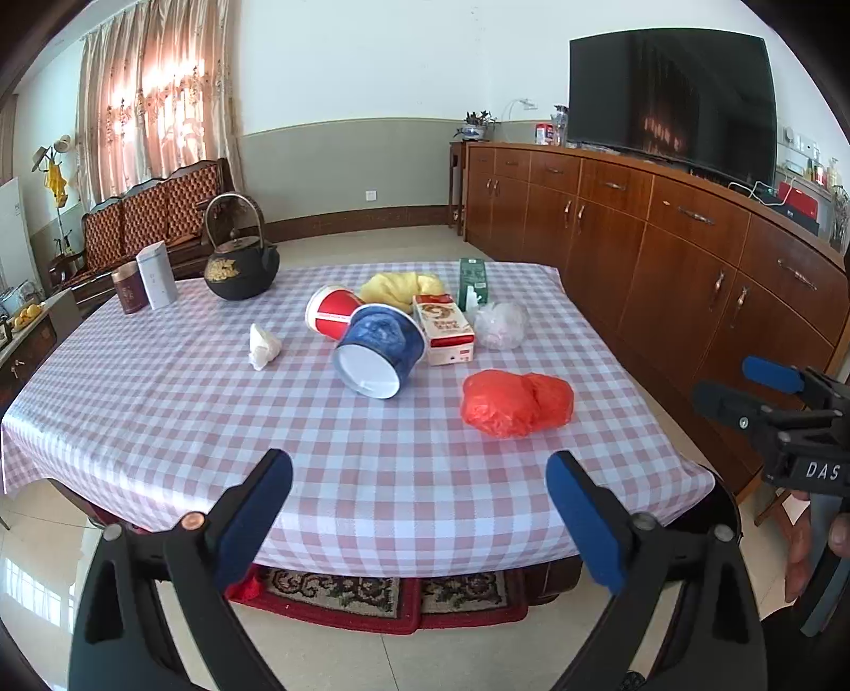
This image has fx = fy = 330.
Question: What gripper opening do I need for the cup @ (382,344)?
Answer: 7.0 centimeters

Question: What's the distance between the yellow cloth @ (388,288) and the cup @ (382,344)?
Answer: 16.7 centimeters

